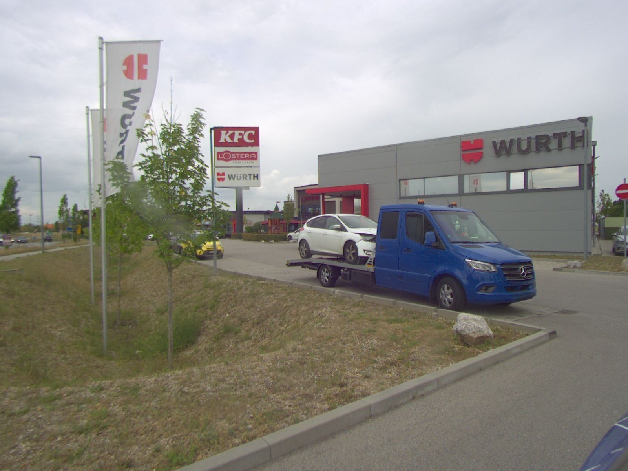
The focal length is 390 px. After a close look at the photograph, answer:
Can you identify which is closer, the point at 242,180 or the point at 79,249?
the point at 79,249

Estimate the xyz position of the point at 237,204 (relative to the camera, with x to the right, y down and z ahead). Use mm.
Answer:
(-14022, -5436, 71072)

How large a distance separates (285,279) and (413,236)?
602cm

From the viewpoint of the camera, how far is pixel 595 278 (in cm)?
1155

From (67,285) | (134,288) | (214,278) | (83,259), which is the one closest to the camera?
(214,278)

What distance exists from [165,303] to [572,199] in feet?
64.2

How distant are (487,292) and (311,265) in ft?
22.9

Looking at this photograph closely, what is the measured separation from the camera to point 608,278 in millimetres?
11514

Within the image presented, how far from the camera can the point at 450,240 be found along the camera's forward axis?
7.95 meters

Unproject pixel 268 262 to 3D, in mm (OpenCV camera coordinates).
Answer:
(-2325, 1338, 19855)

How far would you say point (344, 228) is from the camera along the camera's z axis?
1124cm

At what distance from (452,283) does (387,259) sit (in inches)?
77.3

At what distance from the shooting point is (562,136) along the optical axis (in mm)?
19665

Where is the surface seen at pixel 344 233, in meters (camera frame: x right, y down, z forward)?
(0.86, -0.06, 11.11)

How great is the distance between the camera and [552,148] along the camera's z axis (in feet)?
65.4

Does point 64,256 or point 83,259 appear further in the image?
point 83,259

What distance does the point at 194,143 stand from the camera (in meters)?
8.30

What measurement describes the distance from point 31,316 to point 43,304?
85.7 inches

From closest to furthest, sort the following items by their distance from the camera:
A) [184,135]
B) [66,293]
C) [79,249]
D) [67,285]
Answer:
[184,135]
[66,293]
[67,285]
[79,249]

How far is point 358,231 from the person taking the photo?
425 inches

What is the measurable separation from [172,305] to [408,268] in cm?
893

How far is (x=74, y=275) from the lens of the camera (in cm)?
2433

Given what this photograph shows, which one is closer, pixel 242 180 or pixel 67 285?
pixel 67 285
